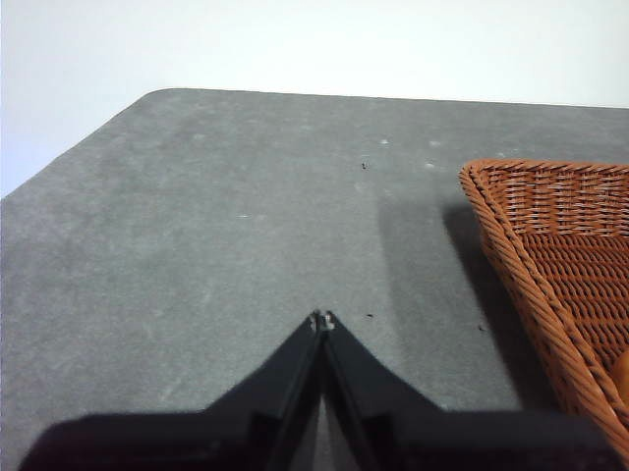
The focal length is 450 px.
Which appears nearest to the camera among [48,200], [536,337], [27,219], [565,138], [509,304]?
[536,337]

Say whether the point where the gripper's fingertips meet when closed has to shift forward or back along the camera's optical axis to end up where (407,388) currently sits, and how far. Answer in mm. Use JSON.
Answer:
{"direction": "back", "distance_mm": 46}

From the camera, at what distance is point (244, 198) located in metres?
0.429

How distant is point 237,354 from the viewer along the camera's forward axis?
10.64 inches

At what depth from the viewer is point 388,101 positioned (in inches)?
27.80

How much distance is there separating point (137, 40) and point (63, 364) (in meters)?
0.578

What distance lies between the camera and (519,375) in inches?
10.42

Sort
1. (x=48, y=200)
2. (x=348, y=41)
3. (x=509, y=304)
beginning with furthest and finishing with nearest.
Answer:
(x=348, y=41) > (x=48, y=200) > (x=509, y=304)

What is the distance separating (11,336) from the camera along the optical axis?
10.87 inches

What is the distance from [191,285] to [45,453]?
0.911 feet

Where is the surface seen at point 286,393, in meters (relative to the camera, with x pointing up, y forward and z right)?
(-0.030, 0.084, -0.007)

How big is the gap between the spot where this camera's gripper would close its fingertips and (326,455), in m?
0.120

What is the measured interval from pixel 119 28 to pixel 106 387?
0.610 meters

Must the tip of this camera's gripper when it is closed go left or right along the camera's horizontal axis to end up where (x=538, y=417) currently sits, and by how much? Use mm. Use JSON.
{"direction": "right", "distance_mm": 27}

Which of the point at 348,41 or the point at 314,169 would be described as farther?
the point at 348,41

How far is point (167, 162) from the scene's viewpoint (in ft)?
1.608

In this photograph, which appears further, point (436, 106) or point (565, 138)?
point (436, 106)

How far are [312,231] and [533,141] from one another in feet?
1.180

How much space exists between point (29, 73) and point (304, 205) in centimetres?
57.3

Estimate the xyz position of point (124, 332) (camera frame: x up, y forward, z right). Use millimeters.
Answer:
(-61, 282, -124)

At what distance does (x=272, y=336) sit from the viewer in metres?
0.284

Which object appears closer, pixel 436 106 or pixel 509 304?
pixel 509 304

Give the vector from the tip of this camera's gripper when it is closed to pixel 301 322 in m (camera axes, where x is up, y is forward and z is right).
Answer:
(-0.030, 0.162, -0.014)

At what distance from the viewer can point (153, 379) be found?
253 mm

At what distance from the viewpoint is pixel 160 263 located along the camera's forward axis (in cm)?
34.2

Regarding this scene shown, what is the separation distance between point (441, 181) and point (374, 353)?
258 millimetres

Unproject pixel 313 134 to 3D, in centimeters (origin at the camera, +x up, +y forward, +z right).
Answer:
(13.1, 57.6, -1.2)
